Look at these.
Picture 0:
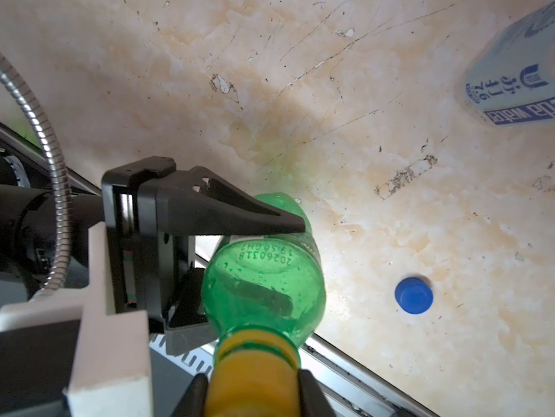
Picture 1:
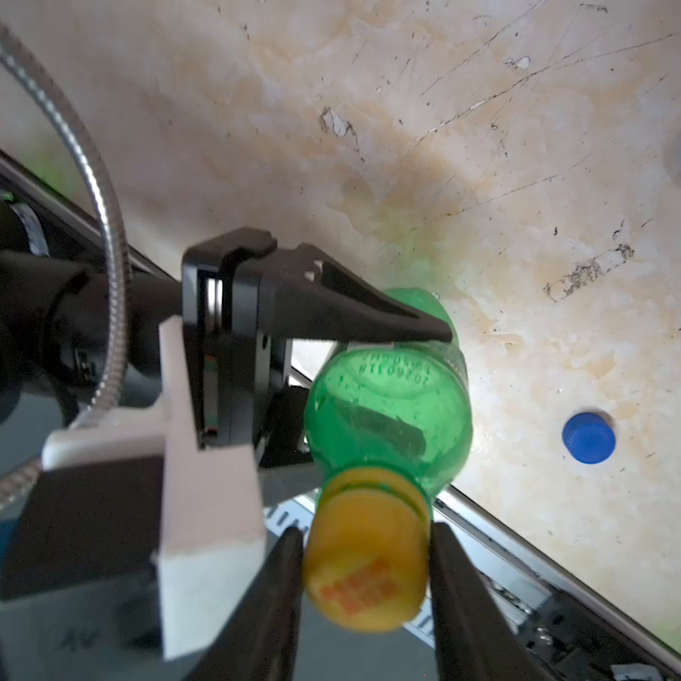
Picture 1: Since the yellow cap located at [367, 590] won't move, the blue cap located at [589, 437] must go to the left in the image to meet it.
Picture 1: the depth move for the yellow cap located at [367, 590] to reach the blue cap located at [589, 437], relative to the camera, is farther
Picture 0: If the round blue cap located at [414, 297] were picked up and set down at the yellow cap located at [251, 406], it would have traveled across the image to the left.
